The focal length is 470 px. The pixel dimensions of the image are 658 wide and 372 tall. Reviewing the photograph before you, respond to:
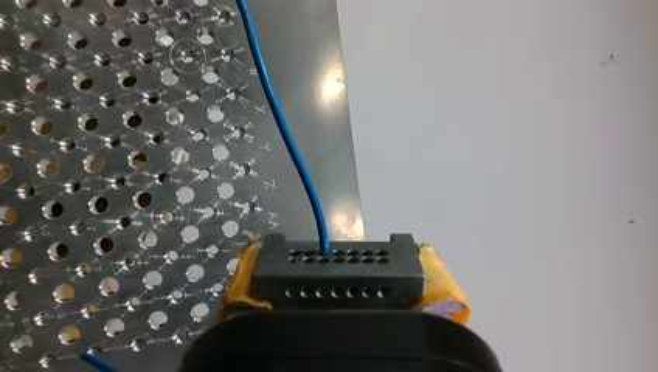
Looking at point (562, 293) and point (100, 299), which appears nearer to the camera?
point (100, 299)

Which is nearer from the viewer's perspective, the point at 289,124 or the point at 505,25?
the point at 289,124

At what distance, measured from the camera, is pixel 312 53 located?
0.254 m

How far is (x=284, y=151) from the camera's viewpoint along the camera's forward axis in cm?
24.9

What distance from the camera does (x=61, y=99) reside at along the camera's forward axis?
8.77 inches

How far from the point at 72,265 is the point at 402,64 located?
0.679 ft

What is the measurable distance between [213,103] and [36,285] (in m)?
0.120

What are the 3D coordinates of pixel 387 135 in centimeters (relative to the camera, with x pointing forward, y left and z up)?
(27.4, -3.3, 3.7)

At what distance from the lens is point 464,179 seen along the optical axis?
0.288 m

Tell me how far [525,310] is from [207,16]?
0.257 metres

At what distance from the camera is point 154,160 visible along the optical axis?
23.2cm

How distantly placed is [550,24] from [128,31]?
0.257m

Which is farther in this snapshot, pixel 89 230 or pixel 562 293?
pixel 562 293

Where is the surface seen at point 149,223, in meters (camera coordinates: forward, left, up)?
(0.231, 0.089, -0.012)

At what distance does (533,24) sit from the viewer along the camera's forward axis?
11.95 inches

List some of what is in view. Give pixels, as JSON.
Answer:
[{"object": "black connector", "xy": [337, 268]}, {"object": "blue cable", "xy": [286, 130]}]

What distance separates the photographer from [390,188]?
27.4 cm

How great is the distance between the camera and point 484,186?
0.957ft
